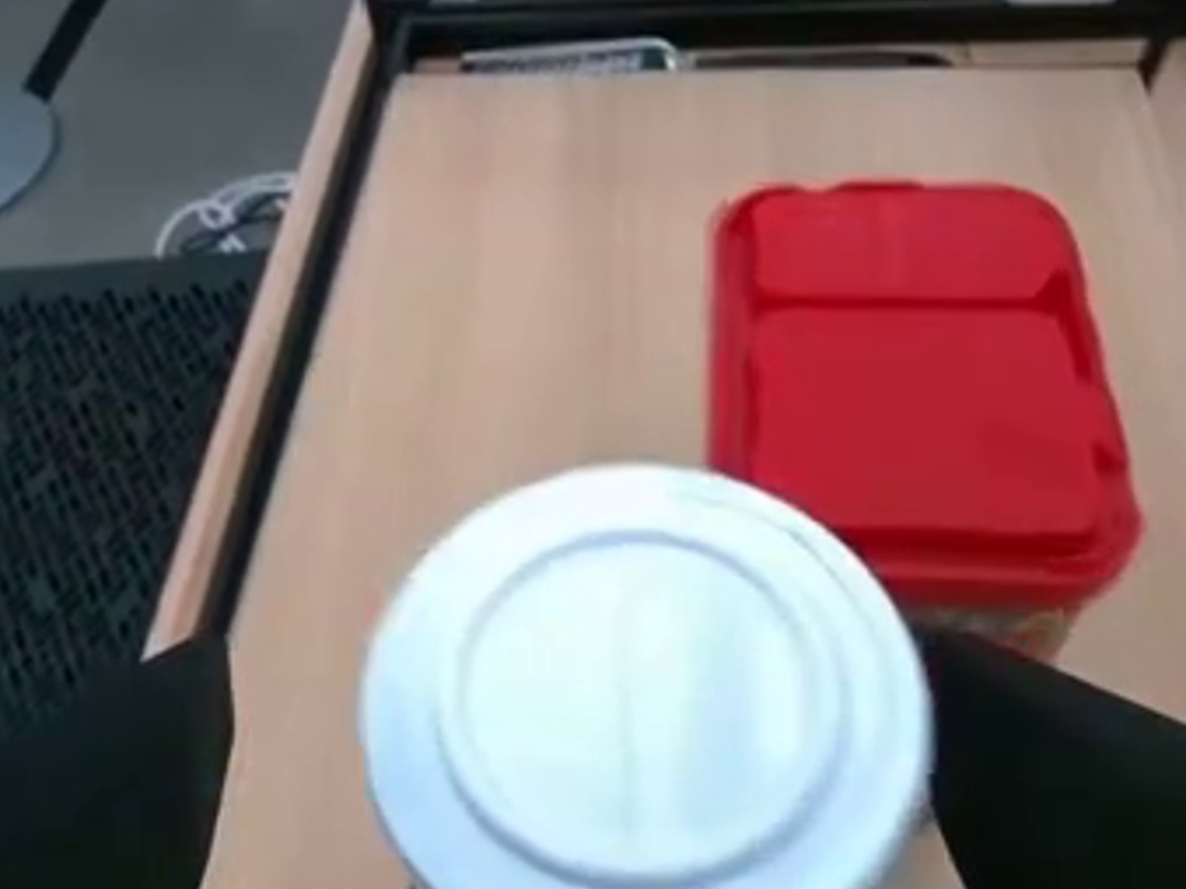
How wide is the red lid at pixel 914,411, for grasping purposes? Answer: Approximately 4.7 cm.
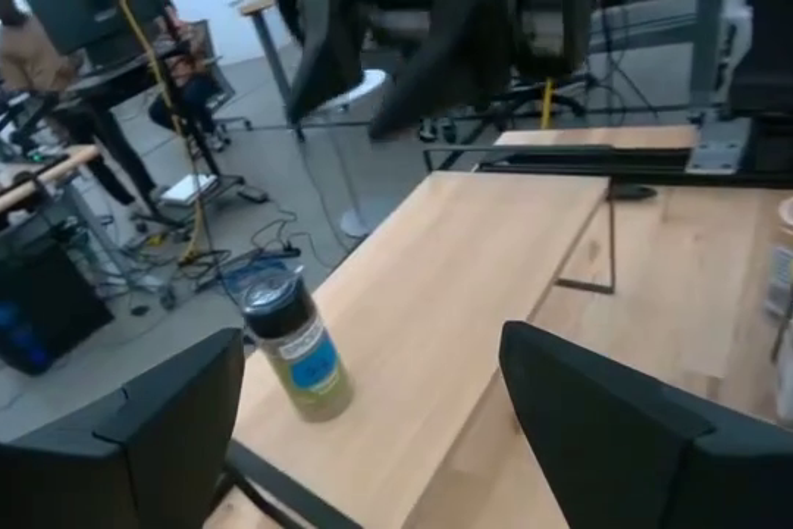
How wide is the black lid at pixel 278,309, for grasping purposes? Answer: Approximately 4.1 cm.
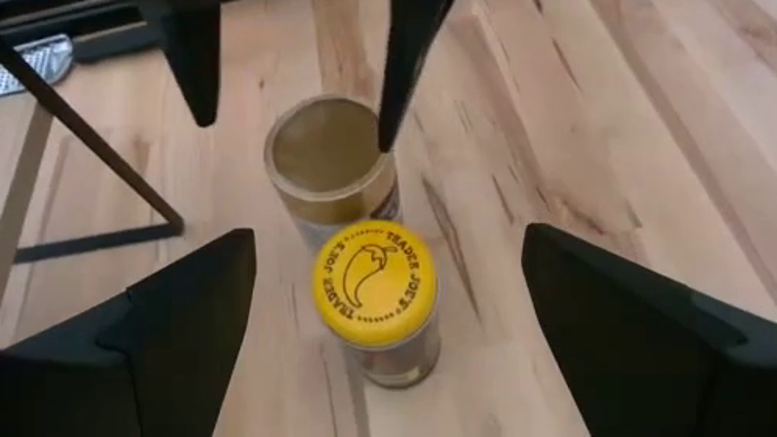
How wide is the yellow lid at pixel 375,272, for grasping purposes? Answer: Approximately 4.7 cm.
